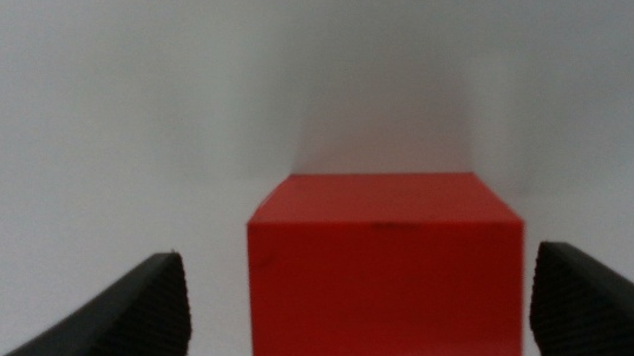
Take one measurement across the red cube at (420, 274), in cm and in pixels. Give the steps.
Actual size ≈ 5.4 cm
Edge pixels: (249, 274), (521, 274)
Size in pixels = 521 - 249 = 272 px
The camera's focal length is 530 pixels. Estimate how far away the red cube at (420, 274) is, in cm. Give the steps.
Distance = focal length × actual size / size in pixels = 530 × 5.4 / 272 = 10.5 cm
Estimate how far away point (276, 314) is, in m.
0.103
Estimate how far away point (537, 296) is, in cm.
12.3
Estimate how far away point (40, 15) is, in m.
0.148
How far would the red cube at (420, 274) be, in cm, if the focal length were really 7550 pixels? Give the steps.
Distance = focal length × actual size / size in pixels = 7550 × 5.4 / 272 = 149.9 cm
